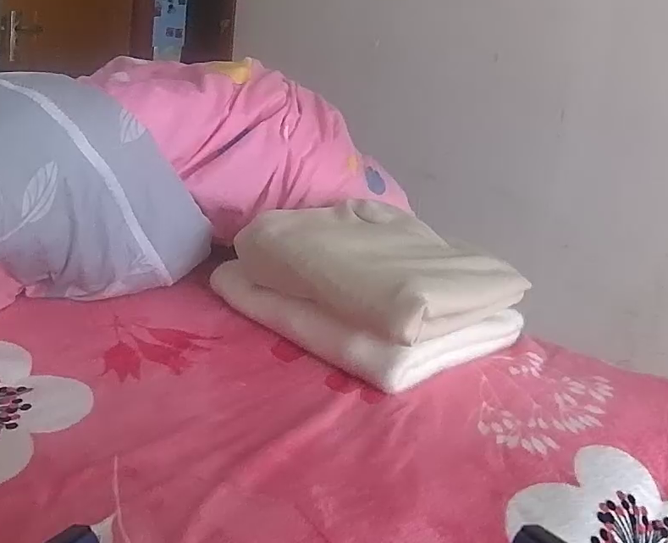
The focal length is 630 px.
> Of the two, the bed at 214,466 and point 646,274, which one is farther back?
point 646,274
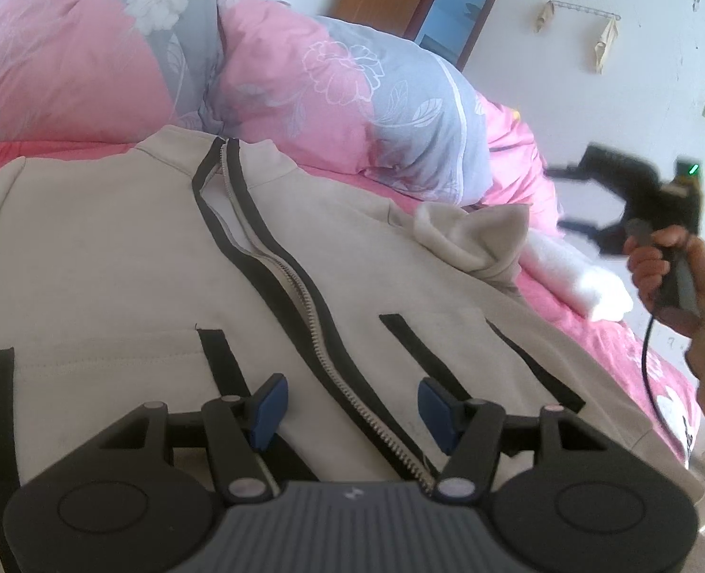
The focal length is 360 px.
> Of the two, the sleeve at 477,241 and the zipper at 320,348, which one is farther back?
the sleeve
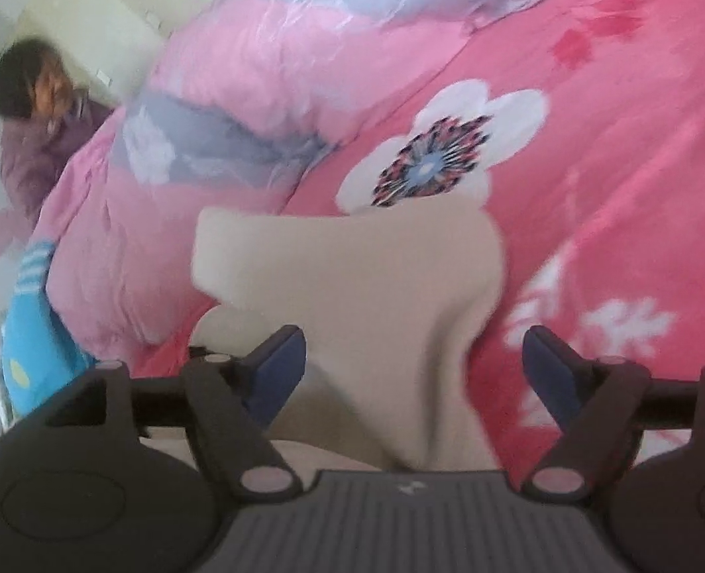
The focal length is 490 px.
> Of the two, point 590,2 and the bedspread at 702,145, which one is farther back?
point 590,2
